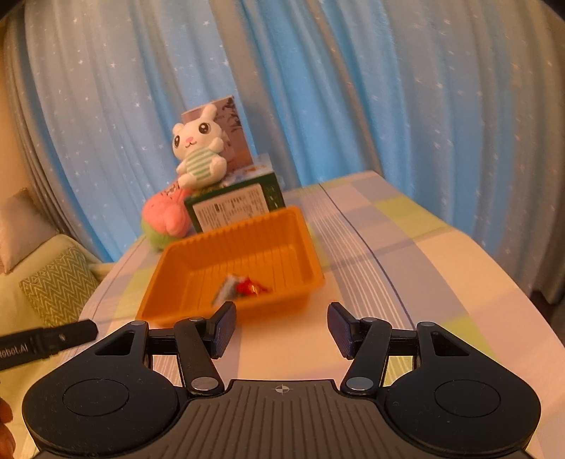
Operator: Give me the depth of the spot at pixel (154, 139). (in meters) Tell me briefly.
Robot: 0.838m or so.
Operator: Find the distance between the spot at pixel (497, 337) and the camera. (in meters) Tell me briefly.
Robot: Roughly 0.212m.
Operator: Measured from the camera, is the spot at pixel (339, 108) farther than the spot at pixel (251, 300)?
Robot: yes
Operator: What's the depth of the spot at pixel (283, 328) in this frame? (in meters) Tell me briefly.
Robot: Close to 0.339m.
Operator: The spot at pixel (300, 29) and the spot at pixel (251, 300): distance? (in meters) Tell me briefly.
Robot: Close to 0.772m.
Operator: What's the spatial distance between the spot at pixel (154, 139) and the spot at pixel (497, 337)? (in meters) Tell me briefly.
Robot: It's about 1.071m.
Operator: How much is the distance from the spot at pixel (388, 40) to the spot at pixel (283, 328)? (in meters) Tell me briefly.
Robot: 0.806m or so.
